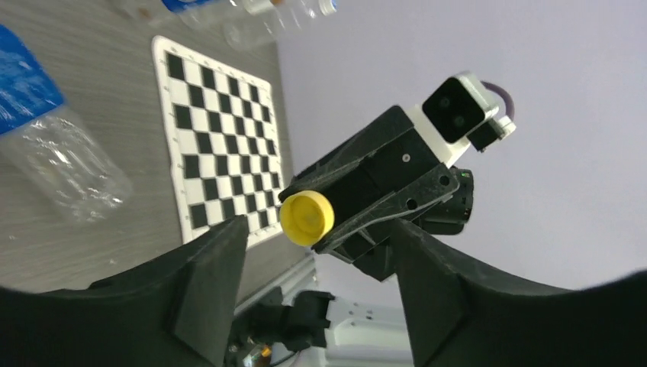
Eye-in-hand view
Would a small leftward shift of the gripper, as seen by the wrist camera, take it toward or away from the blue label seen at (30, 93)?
toward
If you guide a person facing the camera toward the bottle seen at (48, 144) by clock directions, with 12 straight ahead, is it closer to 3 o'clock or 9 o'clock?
3 o'clock
